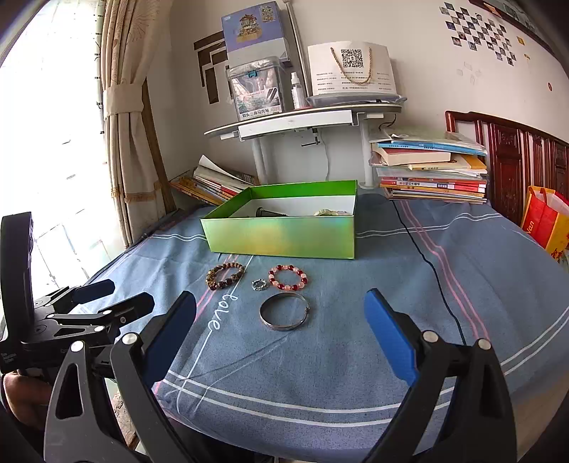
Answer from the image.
Q1. depth of the point at column 152, row 178
A1. about 56.7 centimeters

Q2. i need the depth for the blue-clothed worktop at column 409, row 285
A2. about 24.5 centimeters

Q3. In this photo, does the point at column 334, row 392 lie less than 28 centimeters from the point the shot was taken from?
A3. yes

